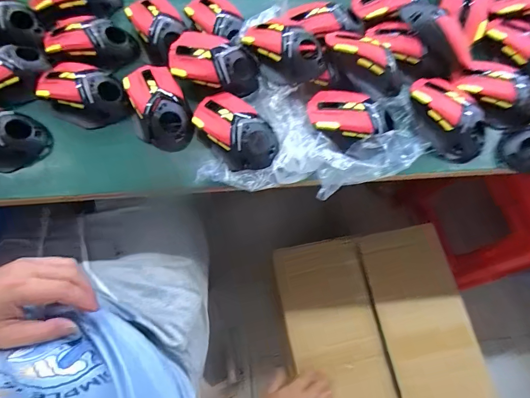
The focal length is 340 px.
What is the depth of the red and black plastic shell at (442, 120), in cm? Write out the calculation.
Opposite edges: (421, 78), (475, 157)
Actual size ~ 12.3 cm
Apparent size = sqrt((475 - 421)**2 + (157 - 78)**2) = 96 px
Depth = focal length * actual size / apparent size = 340 * 12.3 / 96 = 43.6 cm
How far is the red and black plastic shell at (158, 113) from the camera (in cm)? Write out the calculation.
Opposite edges: (144, 65), (175, 151)
Actual size ~ 11.9 cm
Apparent size = sqrt((175 - 144)**2 + (151 - 65)**2) = 91 px
Depth = focal length * actual size / apparent size = 340 * 11.9 / 91 = 44.5 cm
